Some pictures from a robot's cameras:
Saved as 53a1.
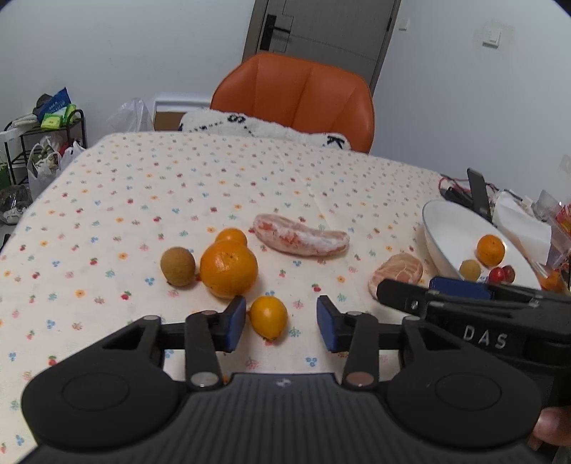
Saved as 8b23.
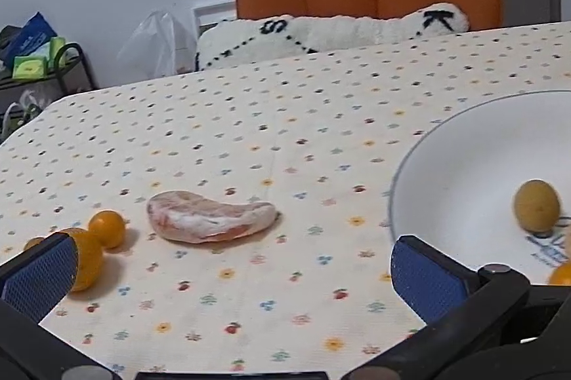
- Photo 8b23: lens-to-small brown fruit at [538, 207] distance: 21 cm
